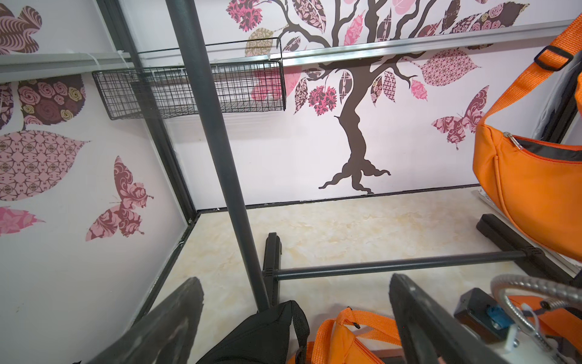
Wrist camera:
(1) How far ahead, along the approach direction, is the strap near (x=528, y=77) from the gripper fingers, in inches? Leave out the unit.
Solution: 10
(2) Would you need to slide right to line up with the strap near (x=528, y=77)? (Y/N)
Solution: Y
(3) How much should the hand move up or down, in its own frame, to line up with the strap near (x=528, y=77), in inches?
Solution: up 3
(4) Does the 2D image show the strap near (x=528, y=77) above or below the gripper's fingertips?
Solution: above
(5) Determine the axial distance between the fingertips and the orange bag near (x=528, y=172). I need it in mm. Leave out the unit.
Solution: 203
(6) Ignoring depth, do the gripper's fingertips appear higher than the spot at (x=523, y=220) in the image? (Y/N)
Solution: N
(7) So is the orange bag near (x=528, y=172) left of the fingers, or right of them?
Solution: right
